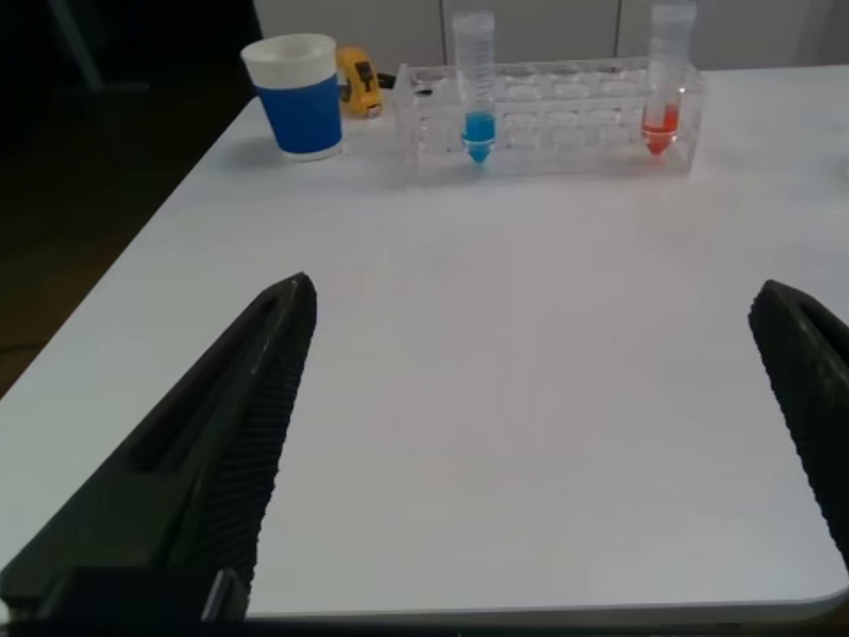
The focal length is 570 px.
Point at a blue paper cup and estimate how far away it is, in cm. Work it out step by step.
Position in the image: (290, 61)
Opposite edges: (287, 36), (295, 160)
Apparent size = √((295 - 287)² + (160 - 36)²) = 124 px
Actual size ≈ 10.6 cm
Distance from the camera = focal length × actual size / apparent size = 570 × 10.6 / 124 = 48.7 cm
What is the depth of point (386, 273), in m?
0.38
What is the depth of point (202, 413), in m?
0.08
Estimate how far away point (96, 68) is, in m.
2.91
